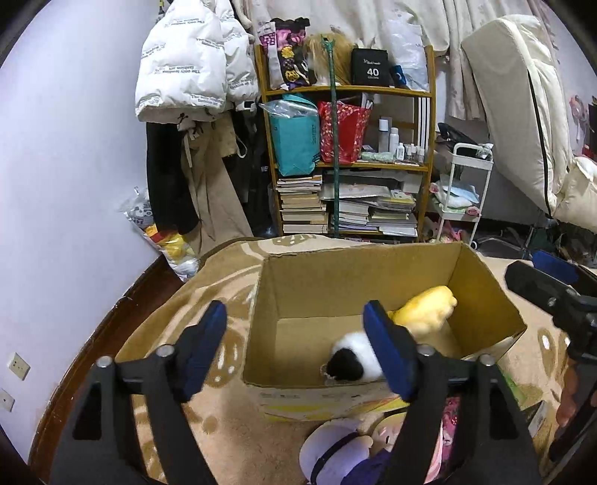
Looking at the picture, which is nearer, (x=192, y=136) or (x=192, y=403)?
(x=192, y=403)

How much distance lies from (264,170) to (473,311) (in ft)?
3.25

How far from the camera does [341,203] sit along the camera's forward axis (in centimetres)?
99.7

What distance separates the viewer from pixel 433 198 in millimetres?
831

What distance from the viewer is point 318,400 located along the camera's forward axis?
0.13 meters

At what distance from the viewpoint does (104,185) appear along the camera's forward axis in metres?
0.69

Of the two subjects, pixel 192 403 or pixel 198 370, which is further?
pixel 192 403

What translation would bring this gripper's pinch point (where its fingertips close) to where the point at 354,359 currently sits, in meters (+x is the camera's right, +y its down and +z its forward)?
(0.058, 0.078, 0.068)

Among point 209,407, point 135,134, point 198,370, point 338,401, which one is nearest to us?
point 198,370

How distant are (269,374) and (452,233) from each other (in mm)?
1240

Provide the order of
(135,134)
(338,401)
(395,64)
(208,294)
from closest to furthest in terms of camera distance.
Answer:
(338,401) → (208,294) → (395,64) → (135,134)

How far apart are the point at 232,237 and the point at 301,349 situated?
0.86 metres

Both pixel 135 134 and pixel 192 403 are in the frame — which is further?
pixel 135 134

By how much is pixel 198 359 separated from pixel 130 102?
1161 millimetres

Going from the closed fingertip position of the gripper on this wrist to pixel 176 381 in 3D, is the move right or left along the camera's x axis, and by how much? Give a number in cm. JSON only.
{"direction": "left", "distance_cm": 3.9}

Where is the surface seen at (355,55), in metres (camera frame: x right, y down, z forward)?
(0.232, -0.725, 0.647)

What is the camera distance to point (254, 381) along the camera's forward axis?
14.9cm

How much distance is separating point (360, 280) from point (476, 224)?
85.3 centimetres

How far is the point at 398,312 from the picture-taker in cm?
25.8

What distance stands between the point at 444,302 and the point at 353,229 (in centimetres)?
82.3

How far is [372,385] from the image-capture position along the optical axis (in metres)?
0.12

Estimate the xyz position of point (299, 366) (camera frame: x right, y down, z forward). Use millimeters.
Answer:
(5, 140, 236)

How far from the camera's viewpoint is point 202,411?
0.652 feet

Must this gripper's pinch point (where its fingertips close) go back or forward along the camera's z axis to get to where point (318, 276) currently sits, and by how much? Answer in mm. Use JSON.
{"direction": "forward", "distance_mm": 123}

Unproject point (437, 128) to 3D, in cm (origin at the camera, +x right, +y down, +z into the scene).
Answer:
(65.2, -52.3, 80.8)

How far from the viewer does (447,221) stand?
1.06 metres

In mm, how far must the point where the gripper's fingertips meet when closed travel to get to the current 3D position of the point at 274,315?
147
